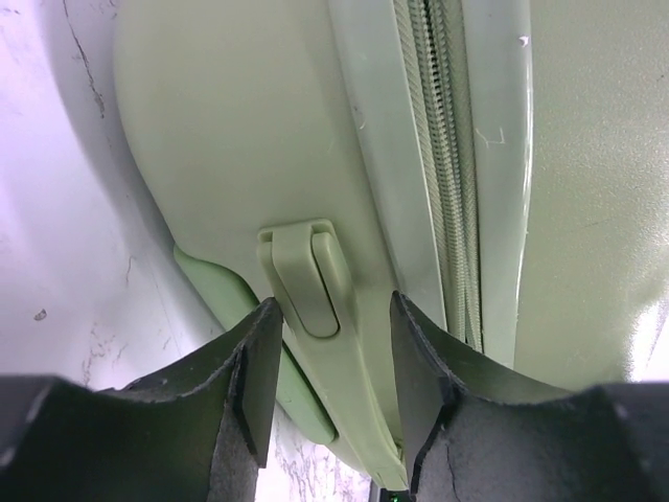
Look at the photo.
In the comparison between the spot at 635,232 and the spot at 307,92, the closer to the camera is the spot at 307,92.
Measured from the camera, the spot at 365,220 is 5.2 inches away.
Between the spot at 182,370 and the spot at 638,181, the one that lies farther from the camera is the spot at 638,181.
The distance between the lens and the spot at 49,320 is 4.8 inches.
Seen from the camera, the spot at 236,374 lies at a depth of 3.4 inches.
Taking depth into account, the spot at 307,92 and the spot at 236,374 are 3.1 inches apart.
